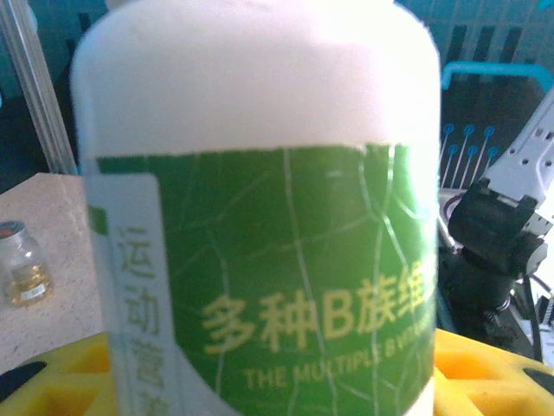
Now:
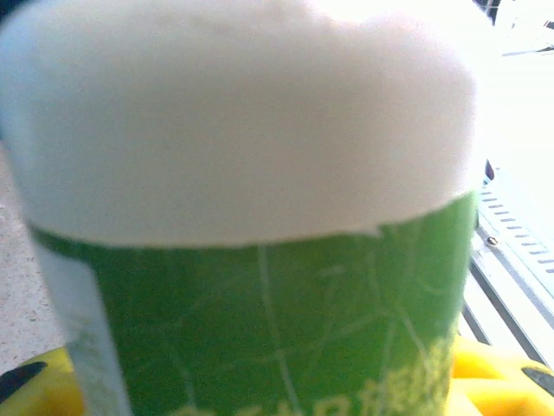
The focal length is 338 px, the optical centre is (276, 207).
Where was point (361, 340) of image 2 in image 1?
moved
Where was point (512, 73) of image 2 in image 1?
out of view
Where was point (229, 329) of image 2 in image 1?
moved
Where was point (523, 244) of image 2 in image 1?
out of view
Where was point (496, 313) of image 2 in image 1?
out of view
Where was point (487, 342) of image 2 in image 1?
out of view
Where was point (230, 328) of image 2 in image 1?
moved
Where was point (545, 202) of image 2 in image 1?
out of view
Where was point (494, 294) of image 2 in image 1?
out of view
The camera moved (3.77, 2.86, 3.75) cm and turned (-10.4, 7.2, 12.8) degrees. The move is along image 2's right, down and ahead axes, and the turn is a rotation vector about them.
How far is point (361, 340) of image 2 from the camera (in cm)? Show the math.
In image 1: it moved, so can't triangulate
Depth by eye: about 4.8 cm
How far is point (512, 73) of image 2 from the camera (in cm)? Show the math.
In image 1: out of view, so can't triangulate
Depth by eye: about 62.4 cm
